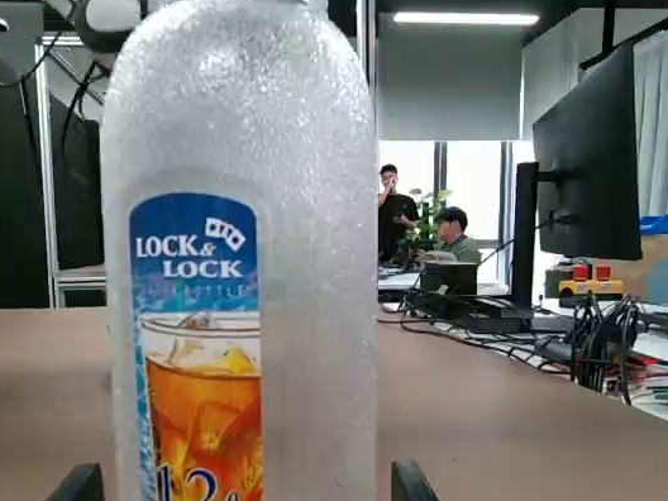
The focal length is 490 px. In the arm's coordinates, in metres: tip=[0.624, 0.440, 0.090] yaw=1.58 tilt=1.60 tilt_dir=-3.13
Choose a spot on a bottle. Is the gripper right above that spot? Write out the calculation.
Bottle: pixel (239, 142)
Spot straight below the gripper: below the picture
Error right in the picture ~ -0.001 m
Error up in the picture ~ -0.023 m (as if seen from straight overhead; perspective puts the point's pixel above the landing spot)
Picture right, in the arm's axes = (cos(yaw), sin(yaw)) = (cos(1.58), sin(1.58)) = (-0.009, 1.000)
Picture up, in the arm's axes = (-sin(yaw), cos(yaw)) = (-1.000, -0.009)
Move = error right * picture right + error up * picture up = -0.001 * (-0.009, 1.000) + (-0.023) * (-1.000, -0.009) = (0.023, -0.001) m
Target = tip + move = (0.624, 0.440) + (0.023, -0.001) = (0.647, 0.439) m
Length of the move = sqrt(0.023**2 + (-0.001)**2) = 0.023 m
Lined up (within 0.02 m)? 0.023 >= 0.02, so no
